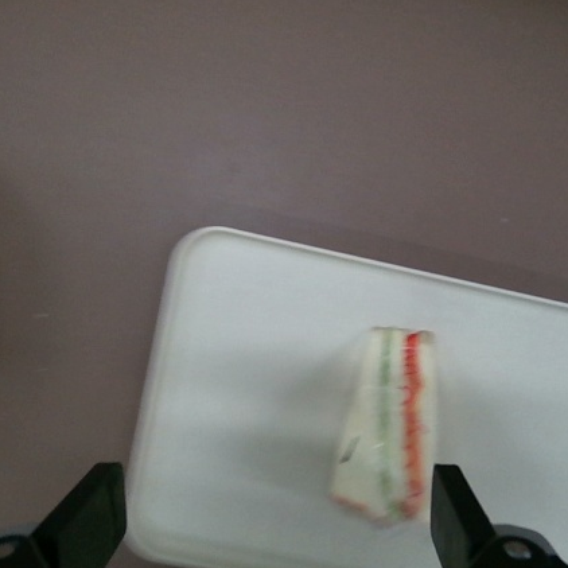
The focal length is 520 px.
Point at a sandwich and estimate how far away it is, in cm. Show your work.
Pixel: (392, 424)
Opposite edges: (377, 522), (395, 329)
Size in the image = √((395 − 377)² + (522 − 329)²) = 194 px
True size ≈ 15.3 cm
Distance from the camera = focal length × true size / size in the image = 520 × 15.3 / 194 = 41.0 cm
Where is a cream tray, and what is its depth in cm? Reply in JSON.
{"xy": [251, 365], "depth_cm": 40.5}
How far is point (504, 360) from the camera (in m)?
0.408
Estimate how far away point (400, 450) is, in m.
0.408
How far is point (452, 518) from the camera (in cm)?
12.2
